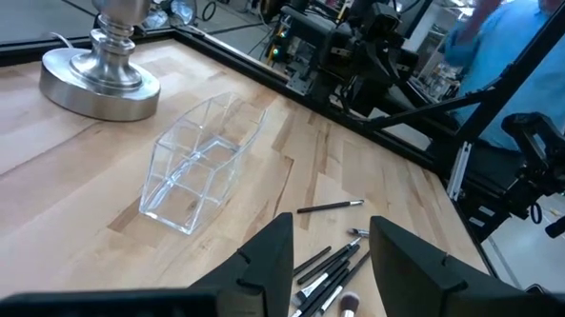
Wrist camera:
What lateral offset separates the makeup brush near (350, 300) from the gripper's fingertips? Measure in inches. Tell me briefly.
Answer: 1.1 in right or so.
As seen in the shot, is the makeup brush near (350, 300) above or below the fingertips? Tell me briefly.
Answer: In the shot, the makeup brush near (350, 300) is below the fingertips.
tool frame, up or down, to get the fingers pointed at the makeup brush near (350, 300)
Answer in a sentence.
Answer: It's down.
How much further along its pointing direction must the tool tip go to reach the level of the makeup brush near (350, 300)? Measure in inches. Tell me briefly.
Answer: 4.8 in.
